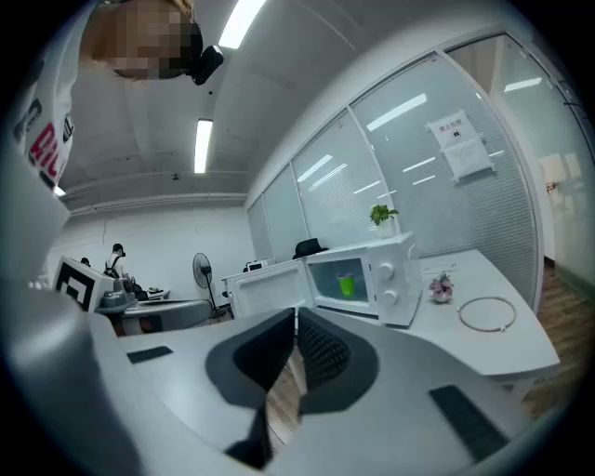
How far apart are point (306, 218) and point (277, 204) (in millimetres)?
732

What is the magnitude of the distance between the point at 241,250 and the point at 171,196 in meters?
2.09

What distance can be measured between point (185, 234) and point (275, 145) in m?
2.79

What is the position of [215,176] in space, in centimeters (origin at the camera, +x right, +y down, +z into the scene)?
(-207.0, -152.0, 298.8)

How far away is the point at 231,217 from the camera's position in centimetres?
332.7

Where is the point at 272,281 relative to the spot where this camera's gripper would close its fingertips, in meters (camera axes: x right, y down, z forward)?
(-0.104, 0.130, 0.462)

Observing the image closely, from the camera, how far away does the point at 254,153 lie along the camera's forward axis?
2.75 meters

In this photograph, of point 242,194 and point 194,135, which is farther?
point 242,194

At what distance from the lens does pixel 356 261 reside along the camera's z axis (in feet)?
1.82

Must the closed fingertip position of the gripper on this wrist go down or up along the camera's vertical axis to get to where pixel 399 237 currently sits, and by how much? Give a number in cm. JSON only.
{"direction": "up", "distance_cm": 5.4}

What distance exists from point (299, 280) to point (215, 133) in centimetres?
318.0

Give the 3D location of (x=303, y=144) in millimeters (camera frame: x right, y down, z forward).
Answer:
(55, -1207, 1616)

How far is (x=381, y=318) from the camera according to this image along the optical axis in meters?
0.35

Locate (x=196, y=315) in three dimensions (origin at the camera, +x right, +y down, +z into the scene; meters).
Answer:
(-0.123, 0.094, 0.133)

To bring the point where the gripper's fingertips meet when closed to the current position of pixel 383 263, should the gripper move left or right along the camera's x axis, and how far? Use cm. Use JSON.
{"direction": "right", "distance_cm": 23.0}

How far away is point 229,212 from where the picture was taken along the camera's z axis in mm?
3315

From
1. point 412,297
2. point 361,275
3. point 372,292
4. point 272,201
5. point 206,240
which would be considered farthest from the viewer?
point 206,240

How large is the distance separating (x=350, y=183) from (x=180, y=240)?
3588 millimetres

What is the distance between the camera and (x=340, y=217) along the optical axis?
1.40 meters

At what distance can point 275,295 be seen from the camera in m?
0.56

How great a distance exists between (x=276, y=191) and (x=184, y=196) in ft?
7.40

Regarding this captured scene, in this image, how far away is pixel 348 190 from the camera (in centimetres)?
128.8

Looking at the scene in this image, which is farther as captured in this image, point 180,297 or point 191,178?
point 191,178

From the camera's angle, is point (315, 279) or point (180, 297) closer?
point (315, 279)

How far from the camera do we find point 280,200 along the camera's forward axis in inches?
87.04

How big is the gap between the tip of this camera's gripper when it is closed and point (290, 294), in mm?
529

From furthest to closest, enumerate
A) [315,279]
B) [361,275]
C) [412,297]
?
1. [315,279]
2. [361,275]
3. [412,297]
